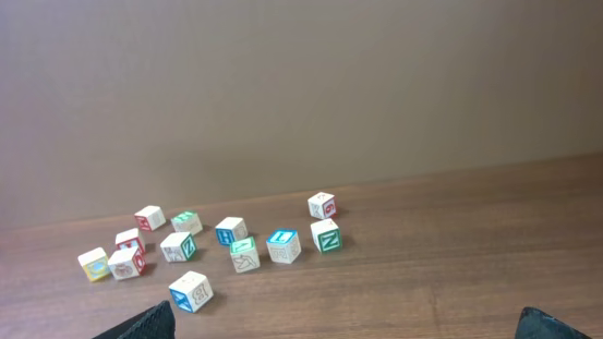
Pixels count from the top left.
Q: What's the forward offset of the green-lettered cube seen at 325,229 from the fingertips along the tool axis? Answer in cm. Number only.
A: 31.9
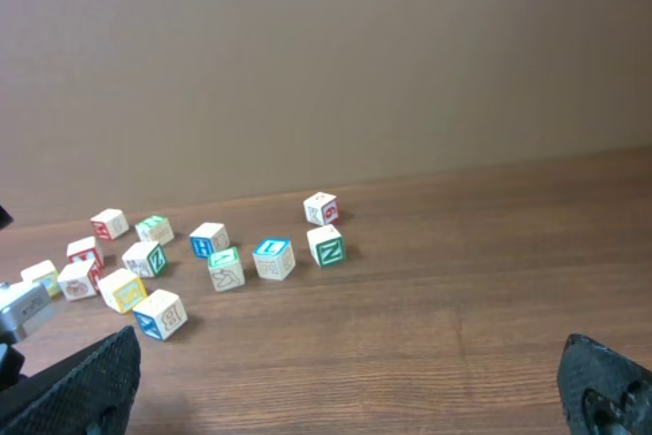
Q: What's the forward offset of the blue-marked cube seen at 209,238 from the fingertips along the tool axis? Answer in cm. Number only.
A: 35.4
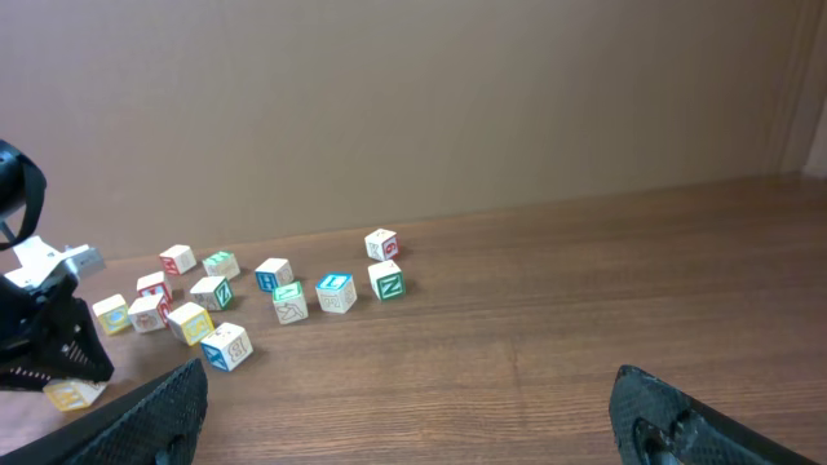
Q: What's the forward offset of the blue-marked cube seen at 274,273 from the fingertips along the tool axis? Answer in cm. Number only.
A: 35.4
